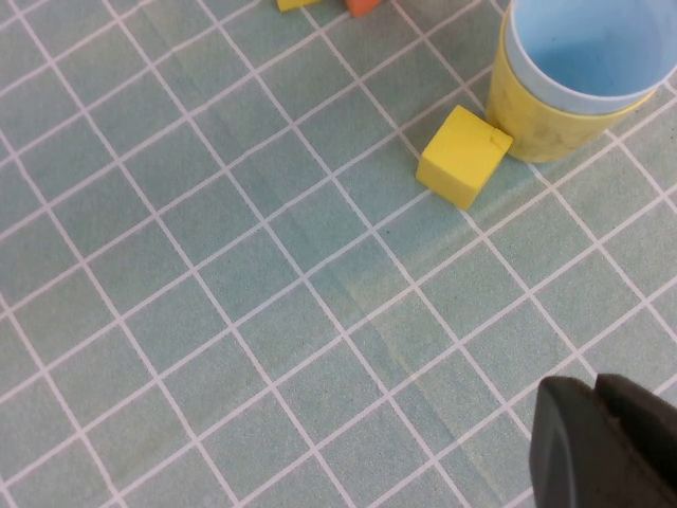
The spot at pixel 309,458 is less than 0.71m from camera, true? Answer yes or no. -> yes
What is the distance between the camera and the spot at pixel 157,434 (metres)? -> Depth: 0.338m.
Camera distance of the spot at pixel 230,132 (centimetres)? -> Estimated at 37.6cm.
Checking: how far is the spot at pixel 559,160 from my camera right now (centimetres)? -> That's 36.7cm.
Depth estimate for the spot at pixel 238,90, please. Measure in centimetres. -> 38.2cm from the camera.
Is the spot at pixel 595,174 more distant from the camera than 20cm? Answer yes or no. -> yes
